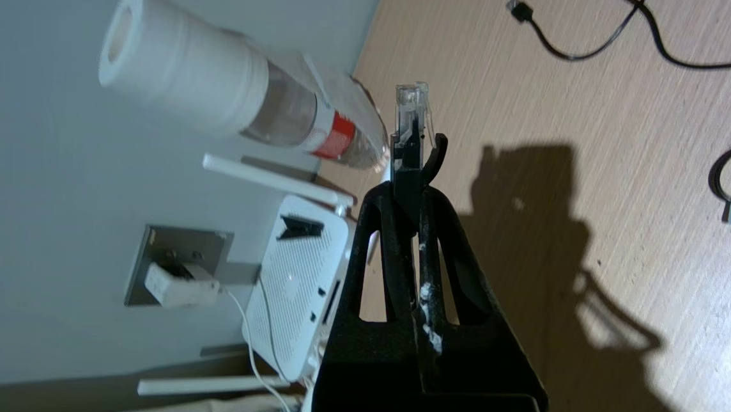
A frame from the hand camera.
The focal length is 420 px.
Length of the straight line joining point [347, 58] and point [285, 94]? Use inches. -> 7.5 in
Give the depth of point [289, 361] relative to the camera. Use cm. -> 48.1 cm
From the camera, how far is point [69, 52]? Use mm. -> 335 mm
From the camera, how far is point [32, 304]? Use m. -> 0.366 m
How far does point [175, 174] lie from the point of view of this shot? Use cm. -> 41.6 cm
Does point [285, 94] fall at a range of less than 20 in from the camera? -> yep
